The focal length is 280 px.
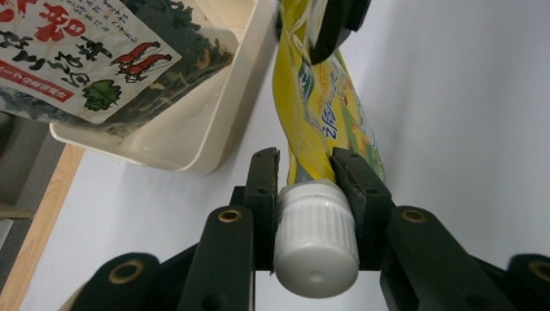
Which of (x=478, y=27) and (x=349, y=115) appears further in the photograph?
(x=478, y=27)

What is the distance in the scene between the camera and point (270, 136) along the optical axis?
0.950ft

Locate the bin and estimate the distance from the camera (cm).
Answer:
(195,139), 31.2 cm

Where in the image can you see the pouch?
[310,110]

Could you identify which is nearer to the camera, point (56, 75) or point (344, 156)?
point (344, 156)

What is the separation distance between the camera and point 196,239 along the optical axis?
0.935 feet

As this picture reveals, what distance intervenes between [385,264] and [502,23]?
0.28 meters

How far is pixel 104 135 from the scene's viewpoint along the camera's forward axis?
0.29 metres

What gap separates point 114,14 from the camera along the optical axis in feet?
0.61

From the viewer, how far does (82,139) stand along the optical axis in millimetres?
261

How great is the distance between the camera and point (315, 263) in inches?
2.87

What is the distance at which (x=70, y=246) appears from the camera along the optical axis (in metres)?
0.33

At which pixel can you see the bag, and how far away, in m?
(83, 55), 0.197 m

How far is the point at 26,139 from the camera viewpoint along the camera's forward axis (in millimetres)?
1358

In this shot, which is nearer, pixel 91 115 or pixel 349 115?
pixel 349 115

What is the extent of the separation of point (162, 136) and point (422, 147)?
271mm

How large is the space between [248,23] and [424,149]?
19.9 centimetres

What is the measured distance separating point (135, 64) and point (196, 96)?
101 millimetres

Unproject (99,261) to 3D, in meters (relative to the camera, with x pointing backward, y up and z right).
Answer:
(-0.315, -0.119, -0.199)

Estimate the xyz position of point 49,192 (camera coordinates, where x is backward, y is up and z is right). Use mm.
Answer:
(-393, -52, -318)
